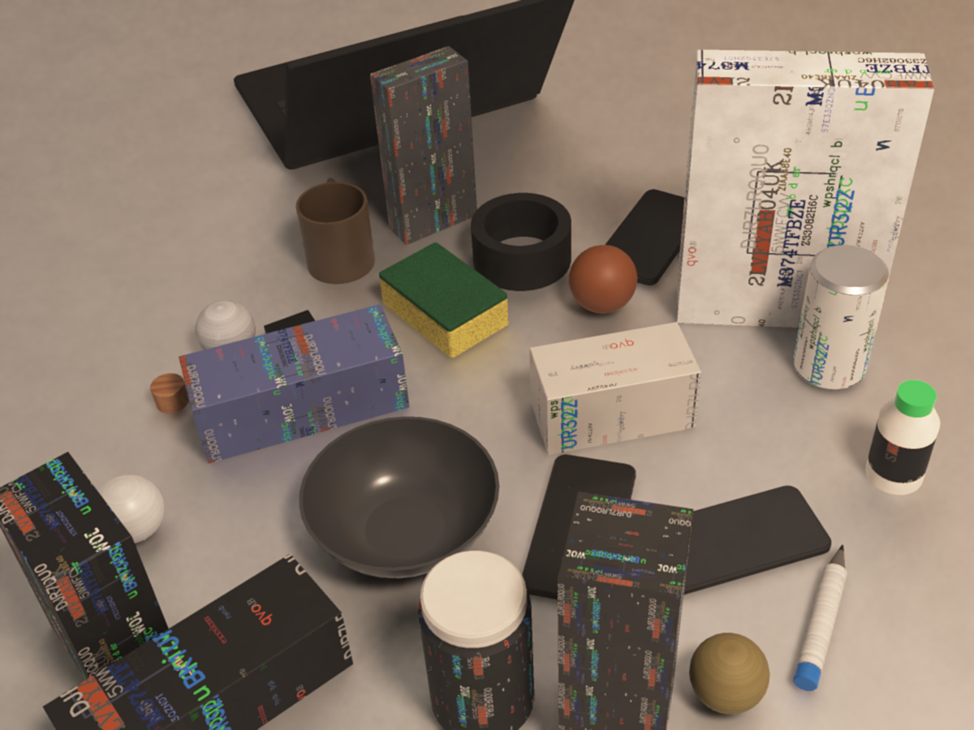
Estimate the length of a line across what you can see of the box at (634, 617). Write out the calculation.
Real size ≈ 7.4 cm
Edges: (558, 609), (679, 623)
Size in the image = √((679 - 558)² + (623 - 609)²) = 122 px
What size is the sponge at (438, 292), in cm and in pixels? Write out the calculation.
Real size ≈ 12.1 cm
Edges: (399, 261), (490, 334)
Size in the image = √((490 - 399)² + (334 - 261)²) = 117 px
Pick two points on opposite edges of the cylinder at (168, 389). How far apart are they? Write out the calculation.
Real size ≈ 3.7 cm
Edges: (163, 374), (176, 412)
Size in the image = √((176 - 163)² + (412 - 374)²) = 40 px
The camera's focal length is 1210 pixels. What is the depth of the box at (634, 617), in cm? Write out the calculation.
Distance = focal length × real size / size in the image = 1210 × 7.4 / 122 = 73.4 cm
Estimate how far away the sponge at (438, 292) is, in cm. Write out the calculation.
Distance = focal length × real size / size in the image = 1210 × 12.1 / 117 = 125.1 cm
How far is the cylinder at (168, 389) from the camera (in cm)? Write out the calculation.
Distance = focal length × real size / size in the image = 1210 × 3.7 / 40 = 111.9 cm
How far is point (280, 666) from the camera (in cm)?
86.0
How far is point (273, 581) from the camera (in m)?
0.90
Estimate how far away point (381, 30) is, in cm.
162.9
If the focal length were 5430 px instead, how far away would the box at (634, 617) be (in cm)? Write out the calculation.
Distance = focal length × real size / size in the image = 5430 × 7.4 / 122 = 329.4 cm
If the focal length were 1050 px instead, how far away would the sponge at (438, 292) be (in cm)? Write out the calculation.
Distance = focal length × real size / size in the image = 1050 × 12.1 / 117 = 108.6 cm
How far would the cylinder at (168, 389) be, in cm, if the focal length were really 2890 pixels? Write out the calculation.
Distance = focal length × real size / size in the image = 2890 × 3.7 / 40 = 267.3 cm
